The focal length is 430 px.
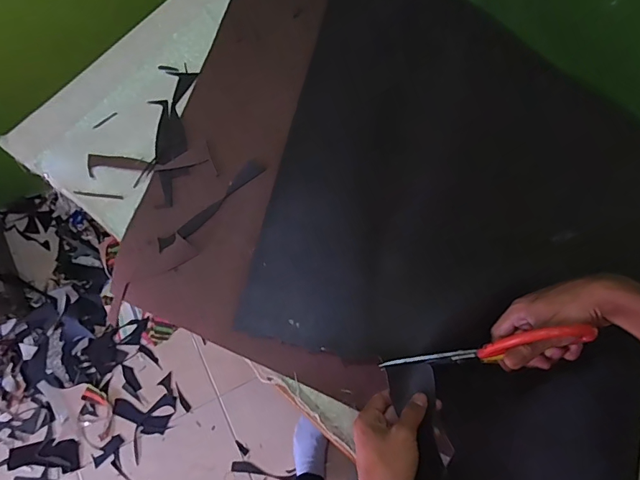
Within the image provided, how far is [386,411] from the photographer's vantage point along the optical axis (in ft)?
1.514

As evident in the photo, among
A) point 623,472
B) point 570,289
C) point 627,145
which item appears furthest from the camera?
point 627,145

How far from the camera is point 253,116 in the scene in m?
0.598

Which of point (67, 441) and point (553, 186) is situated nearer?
point (553, 186)

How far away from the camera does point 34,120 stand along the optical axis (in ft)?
1.952

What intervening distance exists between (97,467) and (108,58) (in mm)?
1064

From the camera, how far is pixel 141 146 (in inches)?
23.56

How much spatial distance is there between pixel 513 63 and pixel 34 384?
139.7 centimetres

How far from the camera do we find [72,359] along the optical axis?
1.244 m

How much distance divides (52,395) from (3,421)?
0.146 m

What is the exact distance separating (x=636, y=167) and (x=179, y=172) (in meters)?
0.610

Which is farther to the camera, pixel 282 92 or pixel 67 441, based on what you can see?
pixel 67 441

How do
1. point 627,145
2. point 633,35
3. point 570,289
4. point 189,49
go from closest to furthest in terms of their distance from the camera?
point 570,289 < point 627,145 < point 189,49 < point 633,35

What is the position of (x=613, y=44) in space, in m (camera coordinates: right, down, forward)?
(0.827, -0.549, 1.201)

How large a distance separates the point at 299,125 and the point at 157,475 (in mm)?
1051

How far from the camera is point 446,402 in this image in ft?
1.728

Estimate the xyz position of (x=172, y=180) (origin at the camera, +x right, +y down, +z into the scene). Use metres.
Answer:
(-0.199, -0.081, 0.587)

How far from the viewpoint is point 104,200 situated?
0.579 metres

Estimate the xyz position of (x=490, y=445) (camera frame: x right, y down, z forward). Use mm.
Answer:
(202, 243, 509)

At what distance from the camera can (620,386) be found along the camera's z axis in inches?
19.07

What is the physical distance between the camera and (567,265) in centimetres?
60.9

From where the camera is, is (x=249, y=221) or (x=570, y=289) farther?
(x=249, y=221)

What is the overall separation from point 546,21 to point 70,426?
1870 mm
